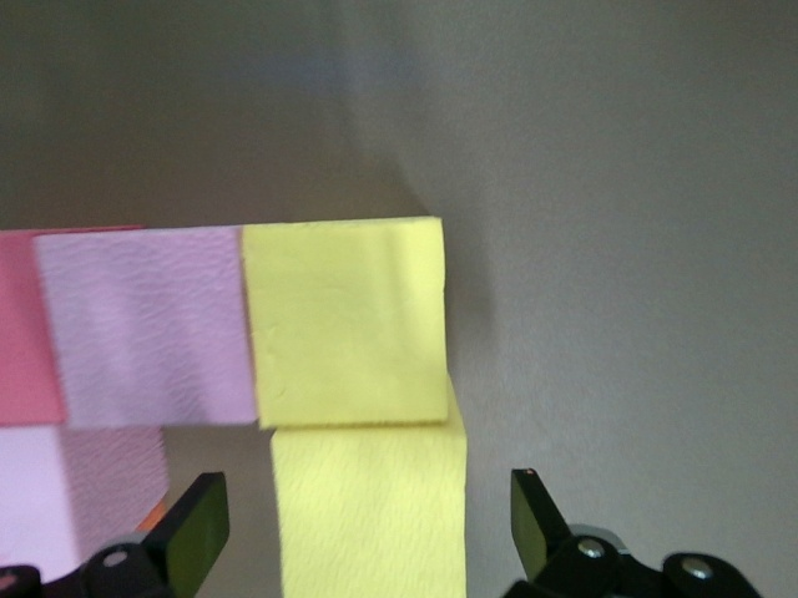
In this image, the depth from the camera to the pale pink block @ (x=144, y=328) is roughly 5.5 inches.
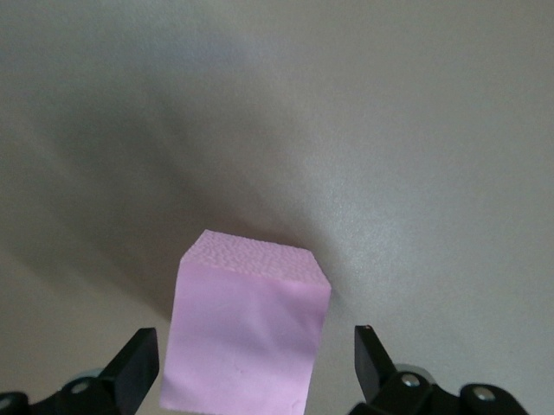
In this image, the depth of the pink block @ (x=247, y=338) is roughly 5.1 inches.
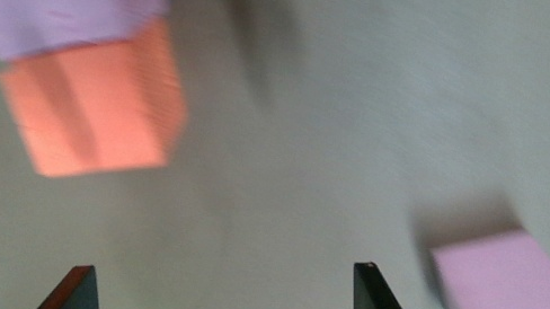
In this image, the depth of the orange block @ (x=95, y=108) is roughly 7.5 inches.
